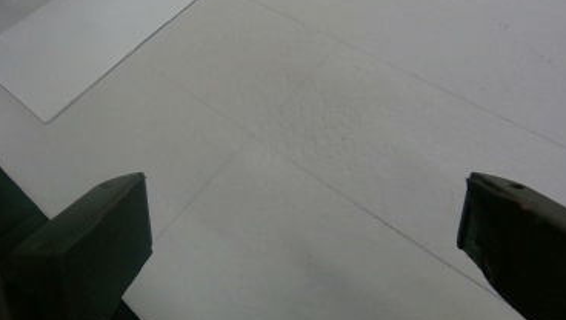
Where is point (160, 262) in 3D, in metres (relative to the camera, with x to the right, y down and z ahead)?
(-0.061, 0.051, 0.164)

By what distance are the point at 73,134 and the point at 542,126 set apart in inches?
10.82

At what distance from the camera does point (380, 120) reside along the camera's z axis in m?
0.195

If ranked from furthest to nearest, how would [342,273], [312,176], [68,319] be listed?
[312,176]
[342,273]
[68,319]

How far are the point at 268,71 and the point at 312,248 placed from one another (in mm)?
117

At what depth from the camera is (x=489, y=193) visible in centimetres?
8.0

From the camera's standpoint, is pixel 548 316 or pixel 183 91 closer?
pixel 548 316

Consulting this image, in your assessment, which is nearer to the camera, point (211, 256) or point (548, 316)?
point (548, 316)

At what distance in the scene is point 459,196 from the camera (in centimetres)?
17.2

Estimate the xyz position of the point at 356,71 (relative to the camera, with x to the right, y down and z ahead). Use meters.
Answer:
(0.046, -0.056, 0.213)

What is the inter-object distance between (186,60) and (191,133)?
0.060 meters

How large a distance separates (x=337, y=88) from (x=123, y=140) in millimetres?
135

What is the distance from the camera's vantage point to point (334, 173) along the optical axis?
0.181 m

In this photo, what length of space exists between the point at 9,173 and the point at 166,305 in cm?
13.1

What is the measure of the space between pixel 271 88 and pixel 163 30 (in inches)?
3.95

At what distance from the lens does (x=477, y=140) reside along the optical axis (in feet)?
0.610

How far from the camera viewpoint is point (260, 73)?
218 millimetres

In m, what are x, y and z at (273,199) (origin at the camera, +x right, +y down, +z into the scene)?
(-0.005, 0.021, 0.176)

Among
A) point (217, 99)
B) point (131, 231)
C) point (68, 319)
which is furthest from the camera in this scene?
point (217, 99)

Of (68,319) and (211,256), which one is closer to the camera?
(68,319)

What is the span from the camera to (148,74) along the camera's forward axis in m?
0.224

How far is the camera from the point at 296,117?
0.655 feet

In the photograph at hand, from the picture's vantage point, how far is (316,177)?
180mm
